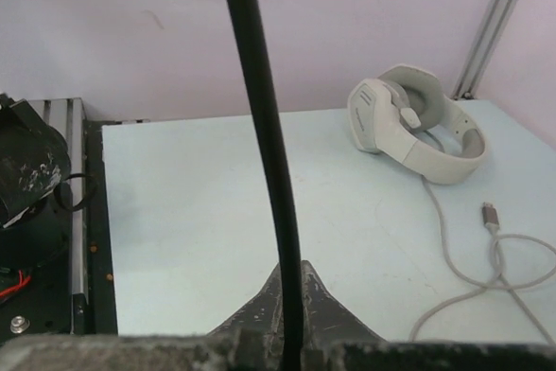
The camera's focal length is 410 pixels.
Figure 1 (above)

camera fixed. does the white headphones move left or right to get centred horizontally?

Left.

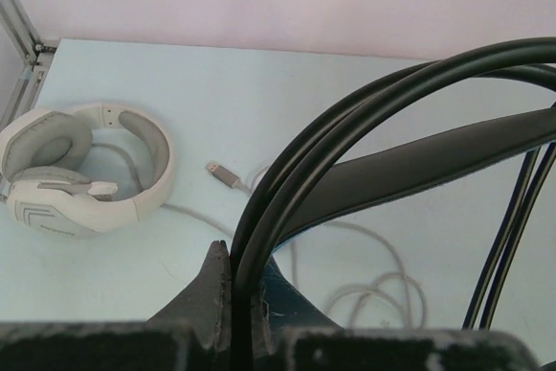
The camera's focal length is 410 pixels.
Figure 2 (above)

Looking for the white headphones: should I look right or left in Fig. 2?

Left.

